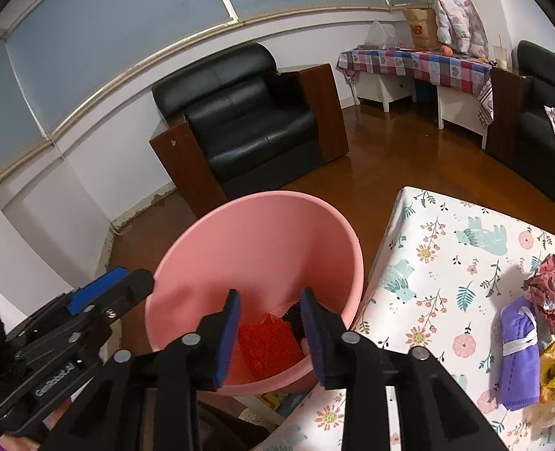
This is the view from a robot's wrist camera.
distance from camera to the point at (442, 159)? approx. 100.3 cm
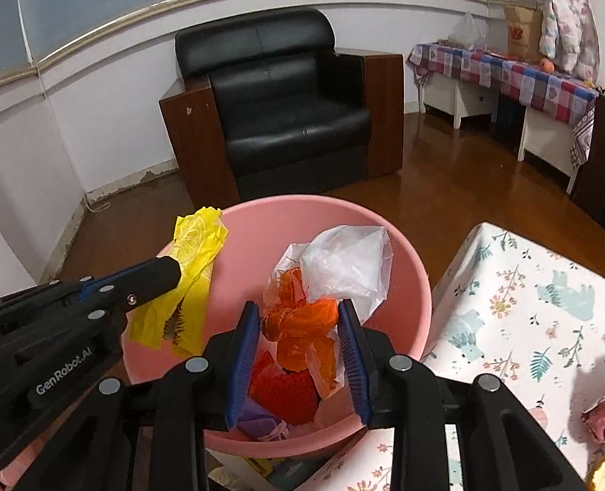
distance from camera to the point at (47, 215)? approx. 106.7 cm
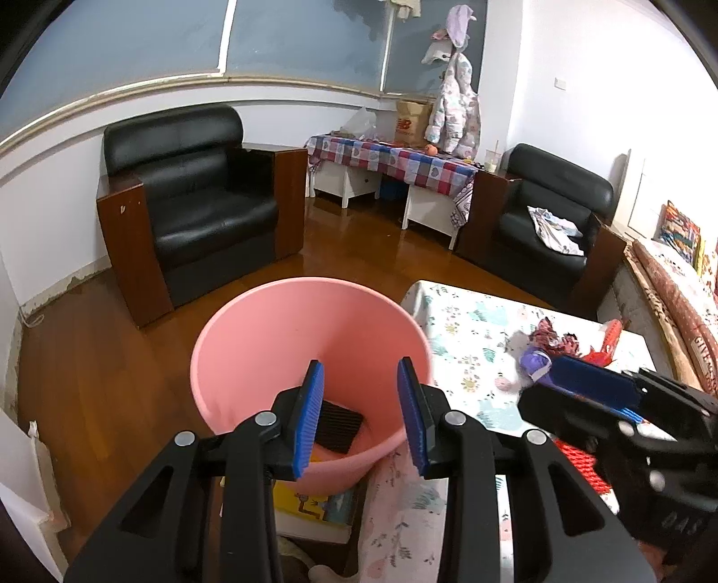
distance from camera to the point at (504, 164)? approx. 163.2 cm
